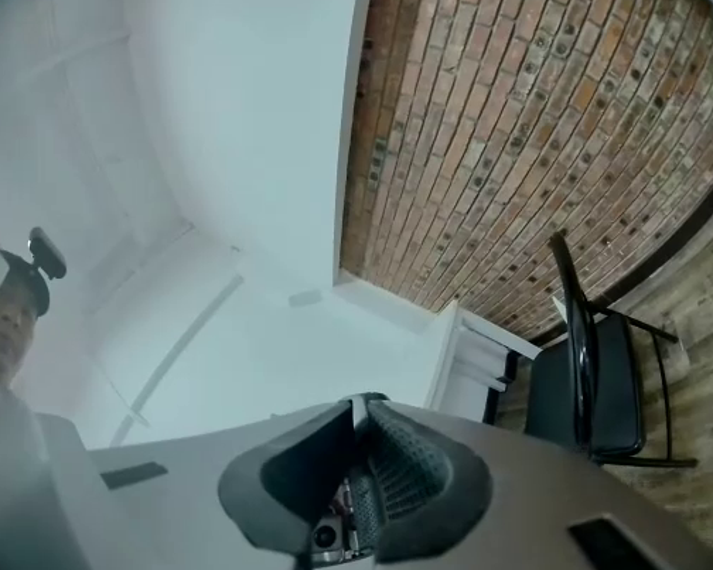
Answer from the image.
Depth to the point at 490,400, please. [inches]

45.9

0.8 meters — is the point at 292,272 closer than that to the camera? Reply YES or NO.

NO

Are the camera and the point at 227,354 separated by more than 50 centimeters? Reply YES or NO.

YES

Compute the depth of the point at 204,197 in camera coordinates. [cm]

132.7

